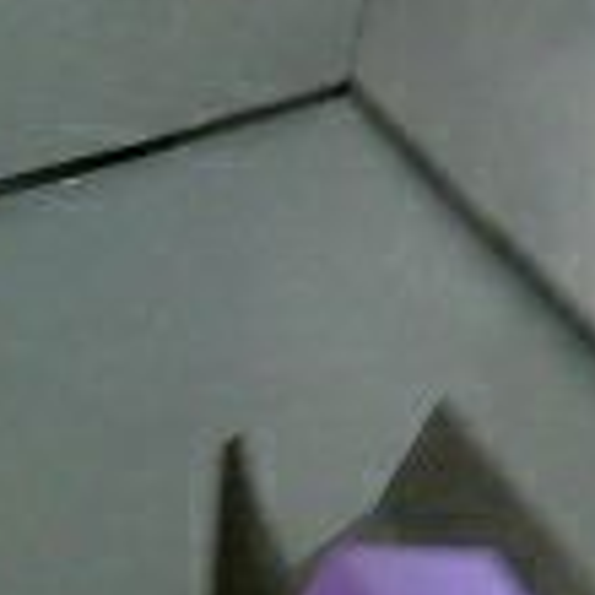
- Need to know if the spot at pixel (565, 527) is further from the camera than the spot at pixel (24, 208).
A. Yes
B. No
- B
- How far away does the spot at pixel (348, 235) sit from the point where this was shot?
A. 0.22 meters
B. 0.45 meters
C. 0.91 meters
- B
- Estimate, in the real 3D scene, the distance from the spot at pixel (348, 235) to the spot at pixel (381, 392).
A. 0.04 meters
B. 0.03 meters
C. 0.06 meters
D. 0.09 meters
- D
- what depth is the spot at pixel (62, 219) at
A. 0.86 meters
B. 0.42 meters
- B
